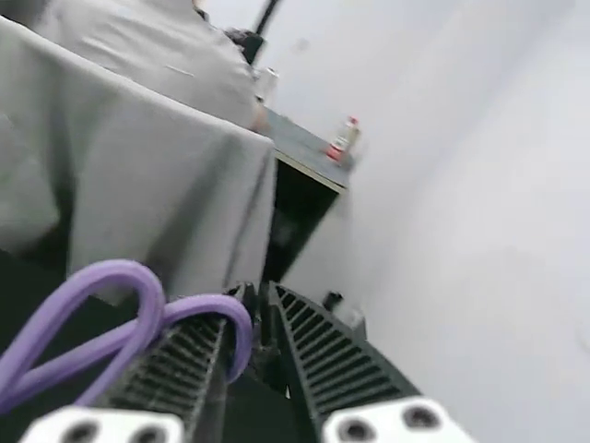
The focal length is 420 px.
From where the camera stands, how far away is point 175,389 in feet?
0.293

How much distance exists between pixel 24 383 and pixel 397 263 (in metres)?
1.475

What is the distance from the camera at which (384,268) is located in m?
1.585

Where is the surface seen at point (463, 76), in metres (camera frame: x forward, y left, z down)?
(1.566, -0.651, -0.527)

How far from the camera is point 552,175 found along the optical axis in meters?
0.945

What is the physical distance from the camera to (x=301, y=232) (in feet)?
6.645

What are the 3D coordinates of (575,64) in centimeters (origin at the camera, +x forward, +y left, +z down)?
(103.9, -71.6, -38.2)

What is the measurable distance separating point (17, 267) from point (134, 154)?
0.720 feet

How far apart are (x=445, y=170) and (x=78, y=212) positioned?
3.994 ft

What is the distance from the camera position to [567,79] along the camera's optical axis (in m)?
1.044

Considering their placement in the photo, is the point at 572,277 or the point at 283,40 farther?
the point at 283,40

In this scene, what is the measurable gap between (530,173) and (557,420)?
600 mm

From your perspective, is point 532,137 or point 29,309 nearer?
point 29,309

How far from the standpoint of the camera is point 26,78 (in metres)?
0.574

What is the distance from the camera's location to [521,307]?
826mm

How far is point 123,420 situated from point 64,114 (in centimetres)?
63.9

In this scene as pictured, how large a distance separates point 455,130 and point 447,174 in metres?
0.195

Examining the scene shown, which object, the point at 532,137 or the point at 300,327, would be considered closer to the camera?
the point at 300,327

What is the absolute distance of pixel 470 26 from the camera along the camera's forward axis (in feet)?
5.250

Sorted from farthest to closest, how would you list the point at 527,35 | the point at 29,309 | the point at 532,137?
the point at 527,35
the point at 532,137
the point at 29,309

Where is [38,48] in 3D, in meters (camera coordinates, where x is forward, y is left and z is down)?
(0.556, 0.334, -0.225)

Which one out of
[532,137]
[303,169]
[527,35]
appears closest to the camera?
[532,137]

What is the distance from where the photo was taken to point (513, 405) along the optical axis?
0.716 m
